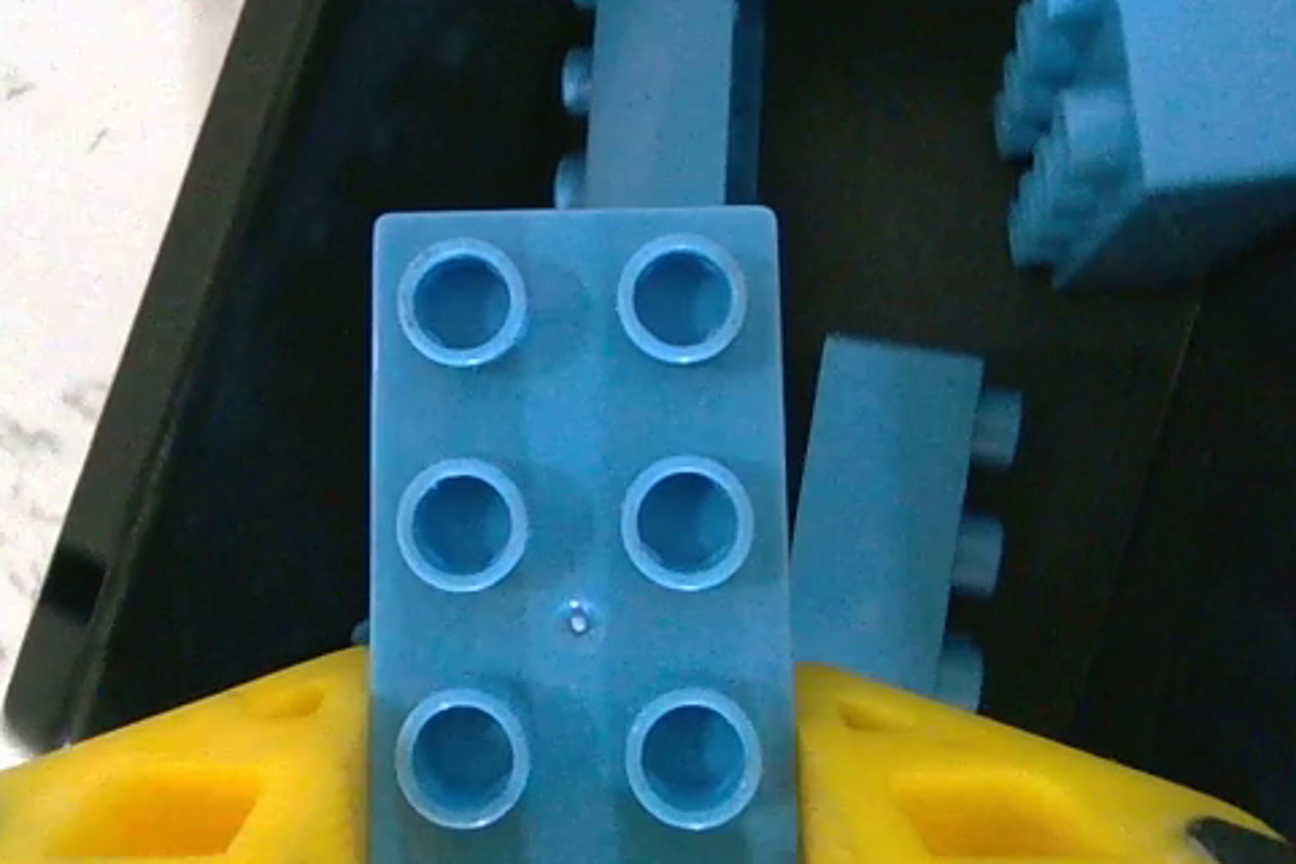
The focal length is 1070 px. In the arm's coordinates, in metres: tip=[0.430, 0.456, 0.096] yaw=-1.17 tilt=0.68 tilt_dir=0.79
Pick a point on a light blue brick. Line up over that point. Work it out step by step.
Light blue brick: pixel (581, 511)
Going straight down, the gripper lands at: (586, 713)
Gap right in the image ≈ 0.005 m
Gap up in the image ≈ 0.017 m
Image right, in the arm's axes = (cos(yaw), sin(yaw)) = (cos(-1.17), sin(-1.17)) = (0.390, -0.921)
Image up, in the arm's axes = (-sin(yaw), cos(yaw)) = (0.921, 0.390)
Move = gap right × image right + gap up × image up = 0.005 × (0.390, -0.921) + 0.017 × (0.921, 0.390) = (0.018, 0.002) m
Target = tip + move = (0.430, 0.456) + (0.018, 0.002) = (0.448, 0.458) m
Distance to move = √(0.018² + 0.002²) = 0.018 m
Lined up before the move (within 0.02 m)? 0.018 < 0.02, so yes
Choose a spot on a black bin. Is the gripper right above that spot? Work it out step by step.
Black bin: pixel (233, 325)
Going straight down, the gripper lands at: (586, 713)
Gap right in the image ≈ -0.038 m
Gap up in the image ≈ 0.037 m
Image right, in the arm's axes = (cos(yaw), sin(yaw)) = (cos(-1.17), sin(-1.17)) = (0.390, -0.921)
Image up, in the arm's axes = (-sin(yaw), cos(yaw)) = (0.921, 0.390)
Move = gap right × image right + gap up × image up = -0.038 × (0.390, -0.921) + 0.037 × (0.921, 0.390) = (0.019, 0.049) m
Target = tip + move = (0.430, 0.456) + (0.019, 0.049) = (0.449, 0.505) m
Distance to move = √(0.019² + 0.049²) = 0.053 m
Lined up (within 0.02 m)? 0.053 ≥ 0.02, so no
